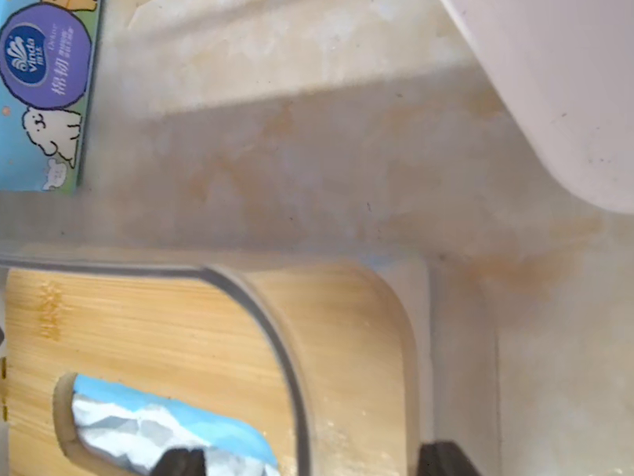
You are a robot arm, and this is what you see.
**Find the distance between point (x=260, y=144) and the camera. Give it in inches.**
About 8.8 in.

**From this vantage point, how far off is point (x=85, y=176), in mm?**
About 295 mm.

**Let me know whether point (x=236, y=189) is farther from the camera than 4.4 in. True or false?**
True.

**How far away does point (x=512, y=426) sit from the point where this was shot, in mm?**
About 171 mm.

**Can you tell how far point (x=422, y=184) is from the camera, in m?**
About 0.183 m.

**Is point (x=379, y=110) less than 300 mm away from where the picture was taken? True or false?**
True.

